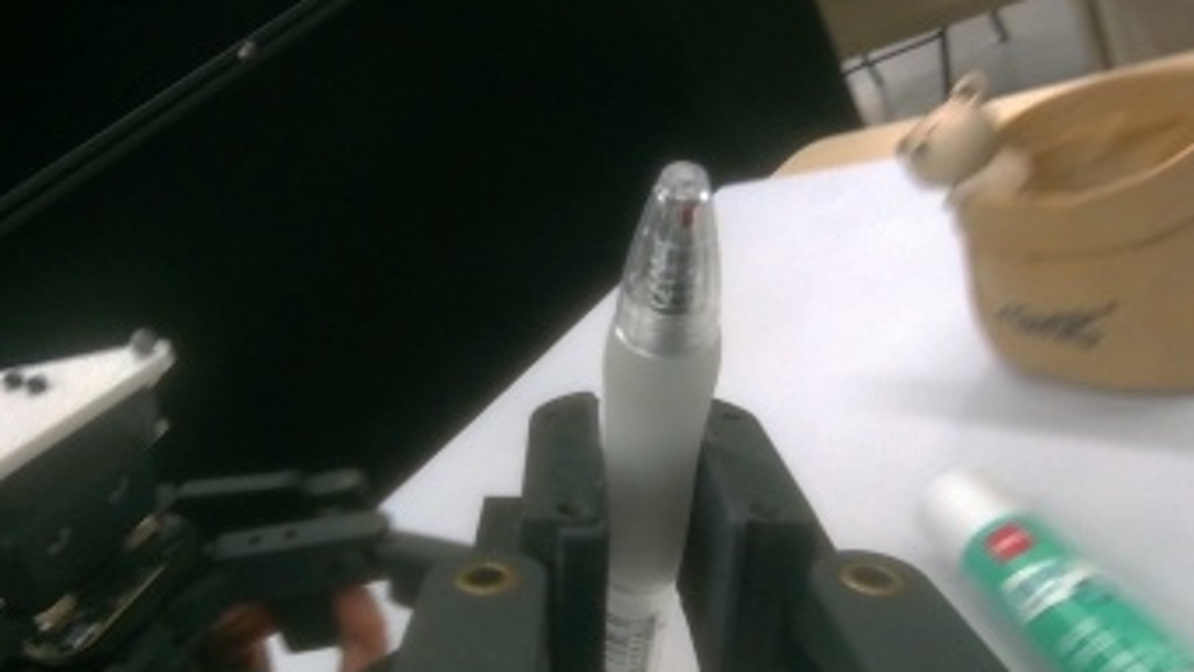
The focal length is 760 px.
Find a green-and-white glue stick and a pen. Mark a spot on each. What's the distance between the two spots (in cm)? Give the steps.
Green-and-white glue stick: at (1108, 649), depth: about 16.4 cm
Pen: at (660, 369), depth: about 7.8 cm
Gap in the image plane: about 12.2 cm
Depth gap = 16.4 - 7.8 = 8.6 cm
Distance = sqrt(gap in the image plane^2 + depth gap^2) = sqrt(12.2^2 + 8.6^2) = 14.9 cm
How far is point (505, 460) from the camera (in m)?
0.47
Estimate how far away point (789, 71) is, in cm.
133.8
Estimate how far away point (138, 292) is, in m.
1.07
